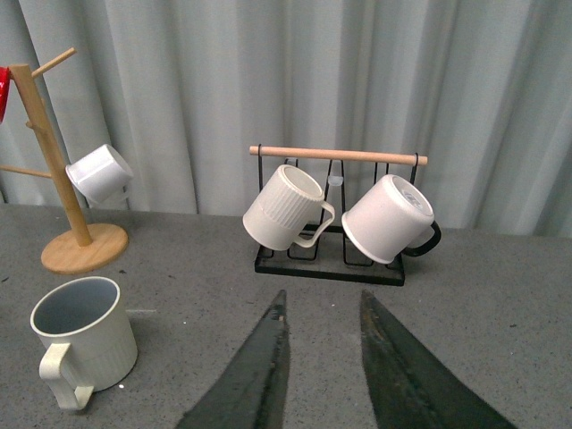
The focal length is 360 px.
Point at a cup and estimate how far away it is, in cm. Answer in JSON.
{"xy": [96, 366], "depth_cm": 35.3}
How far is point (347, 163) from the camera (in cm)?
59.0
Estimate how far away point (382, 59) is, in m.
0.56
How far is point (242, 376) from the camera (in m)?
0.07
